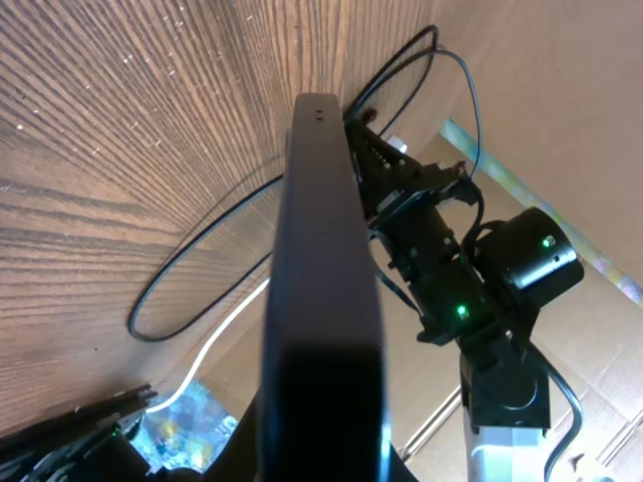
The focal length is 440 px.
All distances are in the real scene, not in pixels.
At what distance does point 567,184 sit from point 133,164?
34.64 inches

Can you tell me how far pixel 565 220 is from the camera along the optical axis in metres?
0.97

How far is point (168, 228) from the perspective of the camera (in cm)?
27.8

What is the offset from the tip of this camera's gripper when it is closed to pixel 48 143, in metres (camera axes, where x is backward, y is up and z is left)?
(-0.058, 0.068, 0.095)

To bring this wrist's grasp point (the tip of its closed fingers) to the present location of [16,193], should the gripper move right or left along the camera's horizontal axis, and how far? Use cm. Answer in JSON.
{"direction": "left", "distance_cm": 11.1}

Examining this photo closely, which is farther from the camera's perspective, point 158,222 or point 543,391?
point 543,391

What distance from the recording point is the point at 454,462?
94.0 cm

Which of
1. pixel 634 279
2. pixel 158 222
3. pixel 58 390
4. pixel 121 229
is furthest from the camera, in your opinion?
pixel 634 279

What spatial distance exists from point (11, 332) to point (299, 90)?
0.21 meters

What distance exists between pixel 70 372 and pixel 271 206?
0.22 meters

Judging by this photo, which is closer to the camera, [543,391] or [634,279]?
[543,391]

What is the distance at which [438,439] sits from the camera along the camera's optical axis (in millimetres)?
949

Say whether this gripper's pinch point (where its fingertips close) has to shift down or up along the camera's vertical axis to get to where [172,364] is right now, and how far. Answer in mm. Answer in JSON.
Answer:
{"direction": "down", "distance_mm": 139}

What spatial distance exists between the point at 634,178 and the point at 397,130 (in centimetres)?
42.6

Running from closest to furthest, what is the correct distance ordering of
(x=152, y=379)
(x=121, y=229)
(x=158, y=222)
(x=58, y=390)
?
(x=121, y=229) → (x=158, y=222) → (x=58, y=390) → (x=152, y=379)

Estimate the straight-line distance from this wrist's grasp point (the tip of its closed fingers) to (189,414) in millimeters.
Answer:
990

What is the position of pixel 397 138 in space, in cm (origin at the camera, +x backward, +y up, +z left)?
(-62.5, 14.7, -10.8)

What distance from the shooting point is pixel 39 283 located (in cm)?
21.1

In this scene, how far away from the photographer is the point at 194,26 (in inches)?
6.58

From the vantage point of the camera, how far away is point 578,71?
25.27 inches

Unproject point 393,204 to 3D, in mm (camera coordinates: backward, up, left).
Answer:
(-363, 31, -60)

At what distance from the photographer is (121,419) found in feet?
0.23

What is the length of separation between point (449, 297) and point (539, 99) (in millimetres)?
556

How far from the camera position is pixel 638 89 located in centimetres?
59.0

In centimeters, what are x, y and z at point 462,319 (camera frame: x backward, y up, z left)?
(-35.1, -6.3, -11.4)

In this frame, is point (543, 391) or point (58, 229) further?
point (543, 391)

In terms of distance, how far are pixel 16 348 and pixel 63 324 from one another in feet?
0.09
